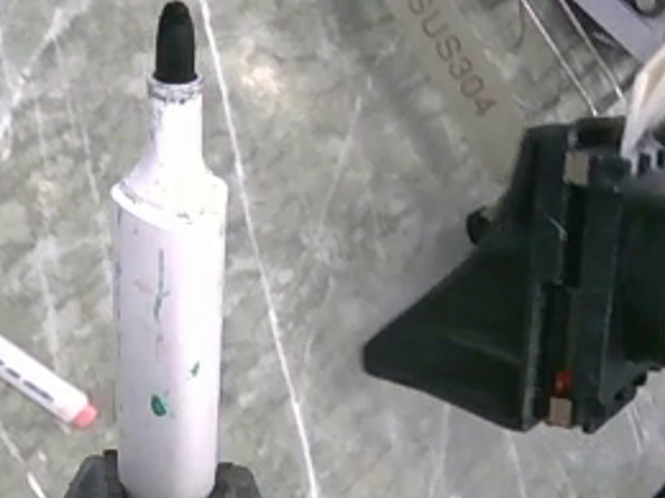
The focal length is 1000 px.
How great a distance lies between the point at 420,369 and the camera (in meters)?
0.38

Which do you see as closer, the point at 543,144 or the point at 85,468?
the point at 85,468

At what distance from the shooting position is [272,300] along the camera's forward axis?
1.454 ft

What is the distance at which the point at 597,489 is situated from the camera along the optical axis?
0.53 meters

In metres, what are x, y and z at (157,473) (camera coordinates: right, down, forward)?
(-0.022, 0.028, 0.120)

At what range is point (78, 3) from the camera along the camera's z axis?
1.430 ft

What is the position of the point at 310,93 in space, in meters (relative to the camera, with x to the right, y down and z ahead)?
(-0.012, -0.075, 0.503)

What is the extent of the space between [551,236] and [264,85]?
20.0 centimetres

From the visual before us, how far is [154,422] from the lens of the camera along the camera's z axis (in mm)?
117

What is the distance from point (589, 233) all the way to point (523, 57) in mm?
303

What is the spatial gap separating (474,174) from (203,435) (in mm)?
449

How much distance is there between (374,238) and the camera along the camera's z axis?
19.46 inches

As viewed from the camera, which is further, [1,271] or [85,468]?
[1,271]

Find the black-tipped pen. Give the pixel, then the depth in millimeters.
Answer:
(170,261), 105 millimeters

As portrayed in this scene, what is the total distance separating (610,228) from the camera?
316 millimetres

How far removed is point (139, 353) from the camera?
11.3 centimetres

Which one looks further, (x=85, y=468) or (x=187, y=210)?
(x=85, y=468)

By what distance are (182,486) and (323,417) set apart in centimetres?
31.9
